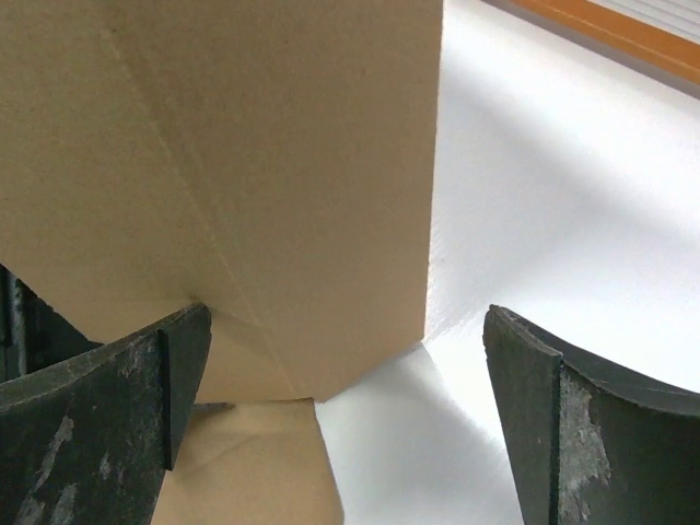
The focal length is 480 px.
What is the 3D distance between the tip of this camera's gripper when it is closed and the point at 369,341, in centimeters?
5.6

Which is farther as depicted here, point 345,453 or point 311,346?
point 345,453

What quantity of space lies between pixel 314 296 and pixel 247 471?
0.105m

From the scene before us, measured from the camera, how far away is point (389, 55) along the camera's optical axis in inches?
4.26

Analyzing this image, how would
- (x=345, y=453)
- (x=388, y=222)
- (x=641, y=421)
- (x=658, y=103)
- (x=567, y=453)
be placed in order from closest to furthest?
(x=641, y=421) → (x=567, y=453) → (x=388, y=222) → (x=345, y=453) → (x=658, y=103)

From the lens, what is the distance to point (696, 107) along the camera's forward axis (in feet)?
0.868

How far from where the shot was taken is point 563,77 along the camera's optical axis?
0.979 feet

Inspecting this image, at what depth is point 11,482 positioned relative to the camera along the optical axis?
68 millimetres

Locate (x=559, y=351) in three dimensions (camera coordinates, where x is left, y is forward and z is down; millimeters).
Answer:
(-45, 101, 19)

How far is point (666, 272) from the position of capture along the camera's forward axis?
0.221 metres

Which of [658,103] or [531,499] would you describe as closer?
[531,499]

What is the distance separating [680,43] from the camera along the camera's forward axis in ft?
0.861

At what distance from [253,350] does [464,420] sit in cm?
9.9

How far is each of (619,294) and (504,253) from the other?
5.7cm

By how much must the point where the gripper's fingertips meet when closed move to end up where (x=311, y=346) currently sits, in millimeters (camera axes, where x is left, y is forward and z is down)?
(13, 32, 14)

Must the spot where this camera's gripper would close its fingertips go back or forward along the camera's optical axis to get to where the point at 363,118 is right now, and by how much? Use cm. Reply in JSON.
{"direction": "back", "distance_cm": 3.2}

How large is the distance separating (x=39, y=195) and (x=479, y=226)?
0.663 feet

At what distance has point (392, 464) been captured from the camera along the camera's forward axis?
0.203 metres

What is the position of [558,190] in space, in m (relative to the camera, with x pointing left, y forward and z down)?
(-0.114, 0.256, -0.039)

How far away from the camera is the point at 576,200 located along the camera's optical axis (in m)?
0.251

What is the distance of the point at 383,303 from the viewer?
0.608ft

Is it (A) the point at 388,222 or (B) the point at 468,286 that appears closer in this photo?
(A) the point at 388,222

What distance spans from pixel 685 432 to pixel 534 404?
51 millimetres

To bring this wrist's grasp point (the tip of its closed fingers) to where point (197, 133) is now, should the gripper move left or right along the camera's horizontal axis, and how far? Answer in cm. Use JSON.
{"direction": "left", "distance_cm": 3.0}

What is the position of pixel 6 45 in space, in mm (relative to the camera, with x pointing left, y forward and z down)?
(58, 80, -36)

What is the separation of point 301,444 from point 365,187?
134 millimetres

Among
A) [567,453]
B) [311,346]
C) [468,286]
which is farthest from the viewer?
[468,286]
